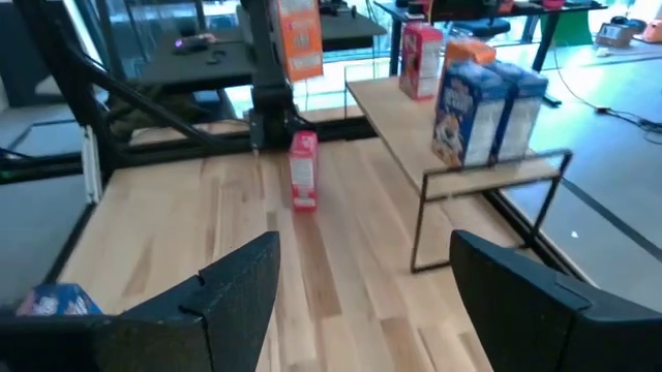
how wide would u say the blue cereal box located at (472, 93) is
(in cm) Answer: About 8.3 centimetres.
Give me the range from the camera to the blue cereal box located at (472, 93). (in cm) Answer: About 38.7 centimetres.
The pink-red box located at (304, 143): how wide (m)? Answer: About 0.043 metres.
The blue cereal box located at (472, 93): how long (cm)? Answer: About 12.6 centimetres.
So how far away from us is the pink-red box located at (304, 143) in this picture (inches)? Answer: About 22.1 inches.
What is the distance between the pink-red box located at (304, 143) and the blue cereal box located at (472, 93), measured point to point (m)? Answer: About 0.276 metres.
